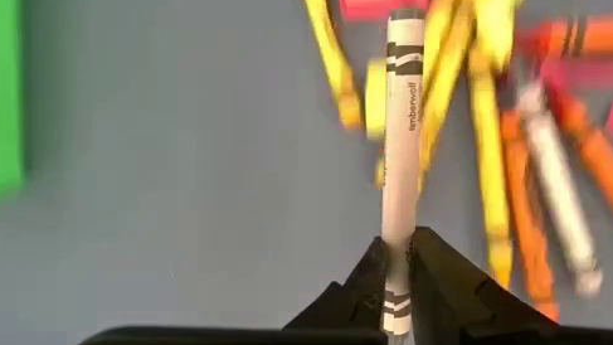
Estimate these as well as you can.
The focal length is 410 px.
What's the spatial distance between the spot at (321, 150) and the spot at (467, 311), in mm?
The distance from the spot at (321, 150) to the spot at (467, 311) is 108 mm.
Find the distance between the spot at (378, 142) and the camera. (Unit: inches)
Relative to the camera, the spot at (378, 142) sits at a depth of 6.2 in.
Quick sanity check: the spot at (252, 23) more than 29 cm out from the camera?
no
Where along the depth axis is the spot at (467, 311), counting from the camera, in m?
Looking through the camera, the spot at (467, 311) is about 0.060 m away.
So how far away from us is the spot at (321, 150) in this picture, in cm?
The distance from the camera to the spot at (321, 150) is 16.2 cm.
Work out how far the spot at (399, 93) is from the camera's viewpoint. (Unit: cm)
The camera sees the spot at (399, 93) at a depth of 9.1 cm.
